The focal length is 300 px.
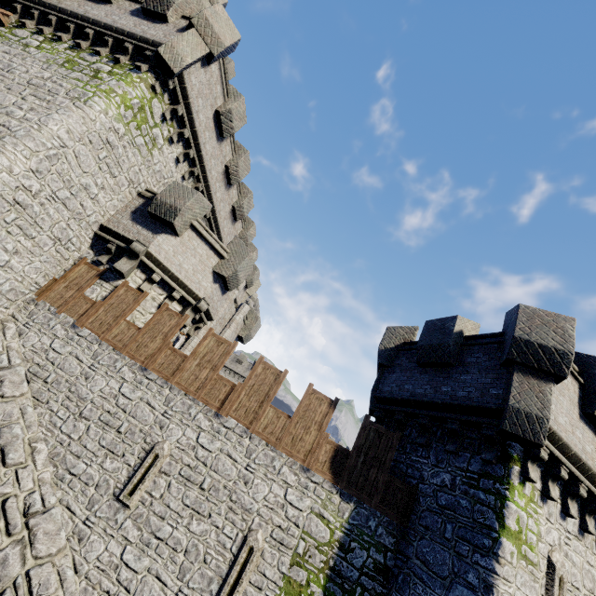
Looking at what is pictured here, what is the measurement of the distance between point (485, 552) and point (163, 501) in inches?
311

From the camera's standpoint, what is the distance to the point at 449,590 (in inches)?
258

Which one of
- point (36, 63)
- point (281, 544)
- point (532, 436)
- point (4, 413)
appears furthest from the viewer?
point (36, 63)

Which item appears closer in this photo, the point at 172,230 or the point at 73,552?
the point at 73,552

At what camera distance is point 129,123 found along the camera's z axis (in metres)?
11.2

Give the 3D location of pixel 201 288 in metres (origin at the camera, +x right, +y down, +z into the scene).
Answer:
(-4.24, -0.43, 13.10)

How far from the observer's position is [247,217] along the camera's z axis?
75.6ft

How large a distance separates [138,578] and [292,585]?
3.78 m

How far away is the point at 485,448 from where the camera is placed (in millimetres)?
7758

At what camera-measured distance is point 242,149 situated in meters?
17.6

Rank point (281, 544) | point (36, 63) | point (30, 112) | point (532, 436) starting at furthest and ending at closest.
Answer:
point (36, 63), point (30, 112), point (281, 544), point (532, 436)

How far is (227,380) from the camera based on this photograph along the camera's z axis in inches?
383

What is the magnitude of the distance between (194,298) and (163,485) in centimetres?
707

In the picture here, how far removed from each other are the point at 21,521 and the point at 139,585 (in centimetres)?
338

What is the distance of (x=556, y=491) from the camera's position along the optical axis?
7793 millimetres

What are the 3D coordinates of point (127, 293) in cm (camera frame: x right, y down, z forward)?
(-635, -16, 1107)

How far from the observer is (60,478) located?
817 cm

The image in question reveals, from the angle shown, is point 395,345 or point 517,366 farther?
point 395,345

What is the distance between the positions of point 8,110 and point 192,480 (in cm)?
1270

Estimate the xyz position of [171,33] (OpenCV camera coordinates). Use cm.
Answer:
(-496, -1037, 1170)

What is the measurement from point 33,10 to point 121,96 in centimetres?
676

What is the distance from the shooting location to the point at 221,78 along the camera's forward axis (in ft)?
45.1
